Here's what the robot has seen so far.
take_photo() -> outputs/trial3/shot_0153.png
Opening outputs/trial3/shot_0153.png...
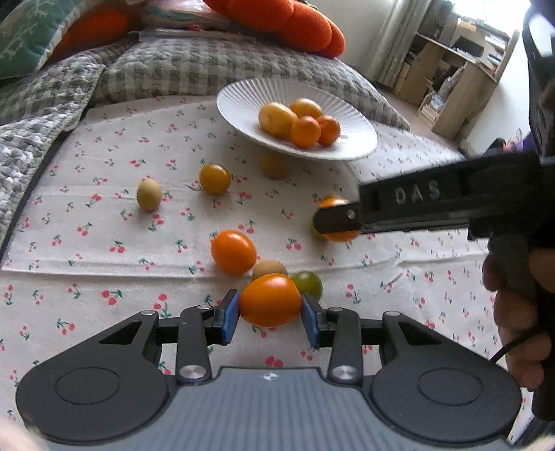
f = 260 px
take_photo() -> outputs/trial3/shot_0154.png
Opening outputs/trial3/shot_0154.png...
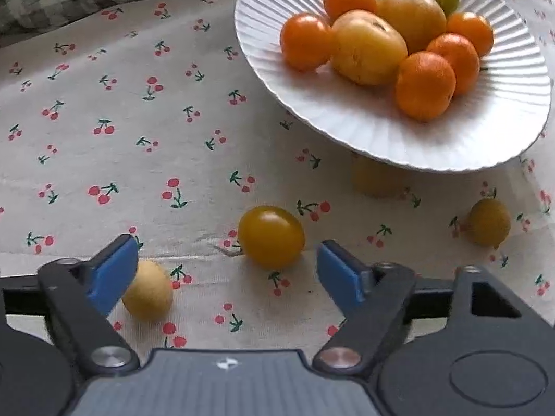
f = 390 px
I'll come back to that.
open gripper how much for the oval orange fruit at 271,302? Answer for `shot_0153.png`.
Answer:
3.4 centimetres
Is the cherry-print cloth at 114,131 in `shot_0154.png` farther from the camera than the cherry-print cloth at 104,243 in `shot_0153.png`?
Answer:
Yes
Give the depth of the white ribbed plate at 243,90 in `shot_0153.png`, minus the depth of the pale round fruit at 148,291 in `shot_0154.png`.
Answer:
15.8 centimetres
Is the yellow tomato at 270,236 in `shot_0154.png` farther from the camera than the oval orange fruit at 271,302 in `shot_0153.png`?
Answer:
Yes
